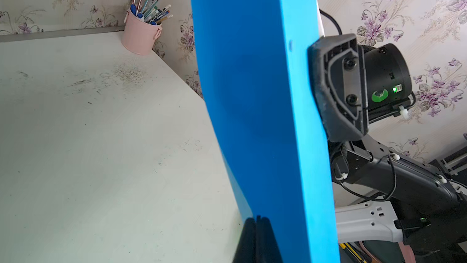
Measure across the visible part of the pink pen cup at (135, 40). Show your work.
True size: about 10.7 cm
Opposite edges: (130, 51), (144, 22)
Size in the image = sqrt((144 - 130)^2 + (51 - 22)^2) = 32 px
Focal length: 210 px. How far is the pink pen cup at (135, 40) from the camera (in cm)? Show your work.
Depth = focal length * true size / size in the image = 210 * 10.7 / 32 = 70.2 cm
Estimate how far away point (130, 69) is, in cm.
64.2
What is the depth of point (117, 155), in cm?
46.9
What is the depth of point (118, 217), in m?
0.401
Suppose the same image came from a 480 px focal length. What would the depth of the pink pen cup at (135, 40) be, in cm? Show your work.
Depth = focal length * true size / size in the image = 480 * 10.7 / 32 = 160.5 cm
